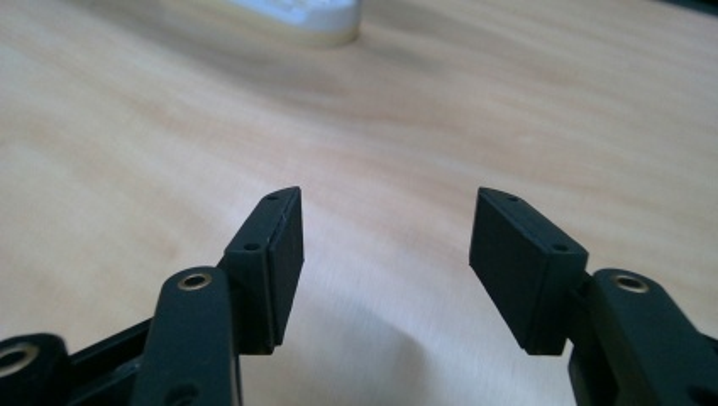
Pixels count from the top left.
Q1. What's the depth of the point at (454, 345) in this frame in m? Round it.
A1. 0.13 m.

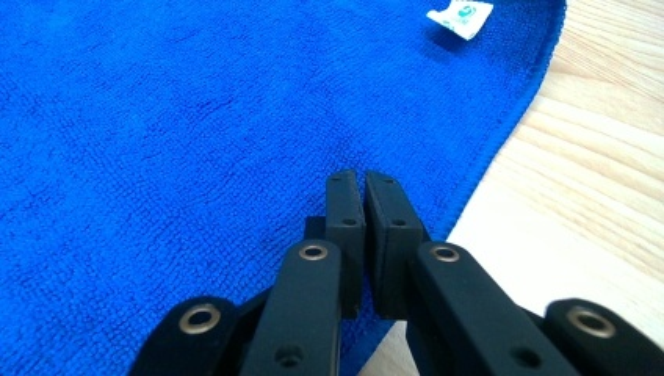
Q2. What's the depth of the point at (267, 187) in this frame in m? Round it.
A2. 0.11 m.

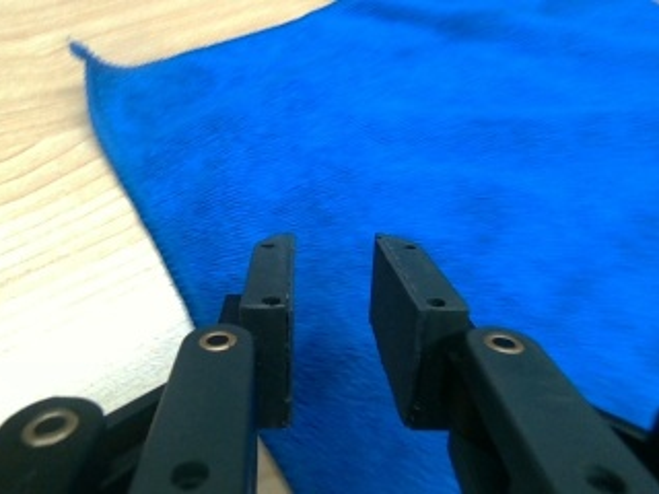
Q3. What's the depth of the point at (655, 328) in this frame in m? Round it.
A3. 0.15 m.

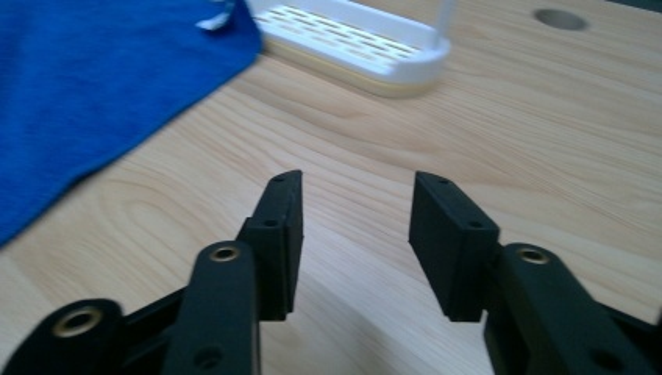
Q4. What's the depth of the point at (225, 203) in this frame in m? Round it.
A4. 0.16 m.

